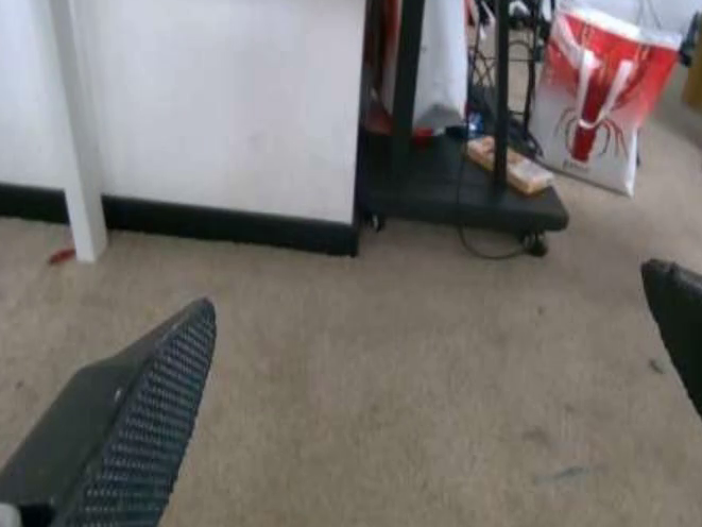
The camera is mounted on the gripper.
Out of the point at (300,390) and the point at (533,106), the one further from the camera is the point at (533,106).
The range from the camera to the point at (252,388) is 0.695m.
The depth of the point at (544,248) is 1.008m.
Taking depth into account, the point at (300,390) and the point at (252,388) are 0.063m apart.
